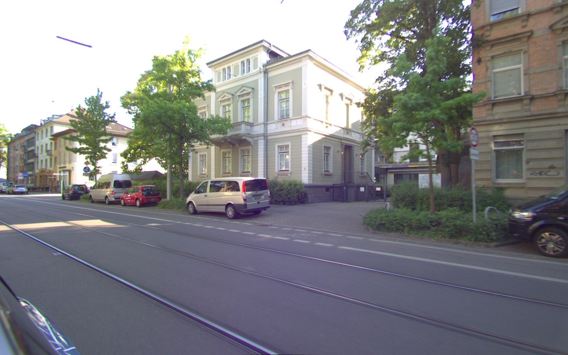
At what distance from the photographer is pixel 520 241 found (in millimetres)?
7902

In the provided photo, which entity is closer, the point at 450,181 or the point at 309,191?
the point at 450,181

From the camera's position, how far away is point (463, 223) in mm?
8273

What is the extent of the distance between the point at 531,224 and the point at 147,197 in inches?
804

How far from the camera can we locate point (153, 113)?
49.9ft

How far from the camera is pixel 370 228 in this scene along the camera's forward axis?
1029cm

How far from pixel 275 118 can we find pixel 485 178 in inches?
514

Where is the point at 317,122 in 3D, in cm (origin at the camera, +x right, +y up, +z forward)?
(262, 360, 2035)

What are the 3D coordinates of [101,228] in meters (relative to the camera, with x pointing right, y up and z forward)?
(-6.07, -1.73, 10.04)

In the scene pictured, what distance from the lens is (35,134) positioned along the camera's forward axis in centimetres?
6655

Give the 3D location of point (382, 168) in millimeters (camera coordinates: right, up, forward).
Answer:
(13106, 1008, 37476)

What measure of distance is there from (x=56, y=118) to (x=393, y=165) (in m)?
66.7

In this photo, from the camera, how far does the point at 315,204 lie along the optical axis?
19.1 metres

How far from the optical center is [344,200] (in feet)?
74.4

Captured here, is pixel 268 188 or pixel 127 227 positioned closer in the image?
pixel 127 227

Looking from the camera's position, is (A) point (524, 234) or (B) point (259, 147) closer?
(A) point (524, 234)

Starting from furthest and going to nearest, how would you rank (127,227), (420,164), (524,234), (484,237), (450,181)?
(420,164)
(450,181)
(127,227)
(484,237)
(524,234)

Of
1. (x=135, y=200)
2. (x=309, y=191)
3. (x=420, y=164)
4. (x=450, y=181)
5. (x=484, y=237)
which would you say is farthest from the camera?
(x=420, y=164)

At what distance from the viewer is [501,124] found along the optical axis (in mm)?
12812

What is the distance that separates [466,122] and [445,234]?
688 inches

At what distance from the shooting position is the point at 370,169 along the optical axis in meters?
27.2

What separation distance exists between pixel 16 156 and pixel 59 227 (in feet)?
305

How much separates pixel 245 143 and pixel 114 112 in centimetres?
1520
